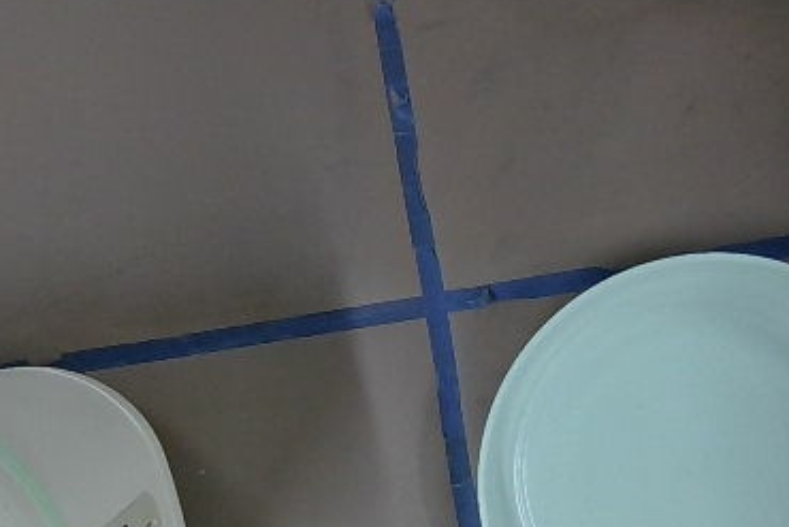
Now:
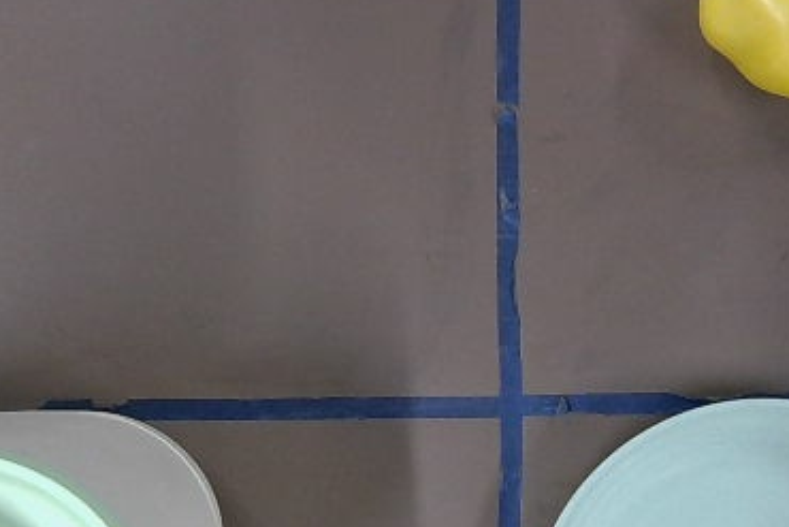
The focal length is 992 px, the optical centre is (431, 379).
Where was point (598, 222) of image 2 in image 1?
[493, 105]
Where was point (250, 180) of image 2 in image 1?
[140, 118]
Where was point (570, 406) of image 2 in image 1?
[494, 295]
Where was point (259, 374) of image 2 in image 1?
[182, 310]
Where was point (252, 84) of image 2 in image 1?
[126, 21]
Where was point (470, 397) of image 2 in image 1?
[393, 302]
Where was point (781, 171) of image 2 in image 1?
[673, 21]
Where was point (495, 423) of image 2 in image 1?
[422, 324]
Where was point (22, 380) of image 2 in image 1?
out of view
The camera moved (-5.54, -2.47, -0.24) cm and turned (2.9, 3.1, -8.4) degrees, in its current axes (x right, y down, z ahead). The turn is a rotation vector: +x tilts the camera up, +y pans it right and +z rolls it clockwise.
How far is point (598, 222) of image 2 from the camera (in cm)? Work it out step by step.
In image 1: (493, 105)
Lens distortion: small
With the camera's turn undone = (493, 105) rotated by (-2.9, -3.1, 8.4) degrees = (474, 167)
Disparity in x = 474 − 598 = -124 px
Pixels from centre = 474 − 431 = 43 px
Depth = (focal length × move right − pixels from centre × move ahead) ÷ disparity = (992 × (-5.54) − 43 × (-0.24)) ÷ (-124) = (-5495.68 − (-10.32)) ÷ (-124) = -5485.36 ÷ (-124) = 44.2 cm
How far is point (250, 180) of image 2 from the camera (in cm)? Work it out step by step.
In image 1: (140, 118)
Lens distortion: small
With the camera's turn undone = (140, 118) rotated by (-2.9, -3.1, 8.4) degrees = (123, 124)
Disparity in x = 123 − 250 = -127 px
Pixels from centre = 123 − 431 = -308 px
Depth = (focal length × move right − pixels from centre × move ahead) ÷ disparity = (992 × (-5.54) − (-308) × (-0.24)) ÷ (-127) = (-5495.68 − 73.92) ÷ (-127) = -5569.6 ÷ (-127) = 43.9 cm
